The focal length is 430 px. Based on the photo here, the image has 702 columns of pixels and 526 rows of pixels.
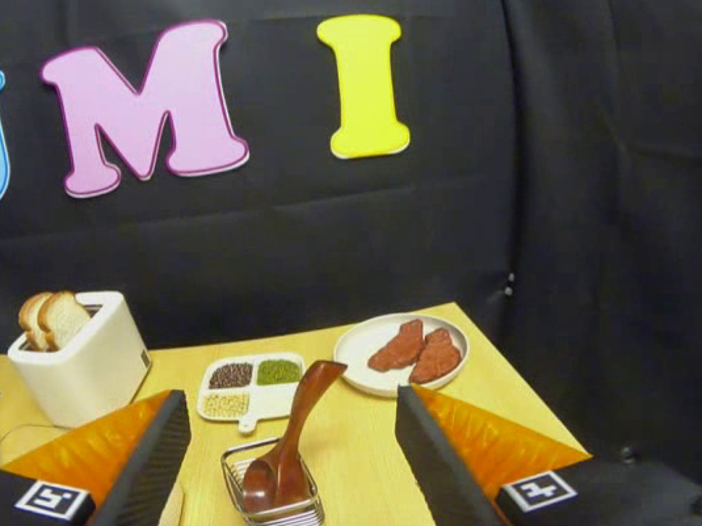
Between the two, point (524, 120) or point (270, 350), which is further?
point (524, 120)

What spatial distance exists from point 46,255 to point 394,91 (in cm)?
78.2

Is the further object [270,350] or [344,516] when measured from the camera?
[270,350]

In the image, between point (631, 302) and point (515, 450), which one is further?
point (631, 302)

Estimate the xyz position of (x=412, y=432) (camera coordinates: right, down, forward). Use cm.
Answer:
(2.2, 6.5, 13.0)

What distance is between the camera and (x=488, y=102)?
80.7cm

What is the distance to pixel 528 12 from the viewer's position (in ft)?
2.29

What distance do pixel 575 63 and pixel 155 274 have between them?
95.3 cm

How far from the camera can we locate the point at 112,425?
106mm

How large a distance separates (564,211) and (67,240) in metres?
1.00

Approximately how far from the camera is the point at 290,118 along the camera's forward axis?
27.97 inches

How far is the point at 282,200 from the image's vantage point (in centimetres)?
76.3

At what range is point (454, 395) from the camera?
1.864 ft

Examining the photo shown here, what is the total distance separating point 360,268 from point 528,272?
40.6 cm

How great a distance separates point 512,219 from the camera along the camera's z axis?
92.8cm

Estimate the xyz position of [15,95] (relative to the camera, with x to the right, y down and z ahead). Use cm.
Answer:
(-61.9, -33.9, 53.6)

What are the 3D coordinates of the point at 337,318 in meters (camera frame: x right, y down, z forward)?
(-0.025, 0.134, 0.891)

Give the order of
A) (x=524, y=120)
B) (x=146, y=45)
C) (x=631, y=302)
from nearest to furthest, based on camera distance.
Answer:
(x=146, y=45) < (x=631, y=302) < (x=524, y=120)

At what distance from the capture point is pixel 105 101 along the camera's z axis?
1.982 ft

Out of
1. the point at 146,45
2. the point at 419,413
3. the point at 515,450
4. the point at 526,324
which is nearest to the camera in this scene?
the point at 515,450

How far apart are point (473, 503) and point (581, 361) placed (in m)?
0.90

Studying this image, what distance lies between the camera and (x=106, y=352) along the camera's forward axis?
21.38 inches

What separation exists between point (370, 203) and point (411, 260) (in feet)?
0.56
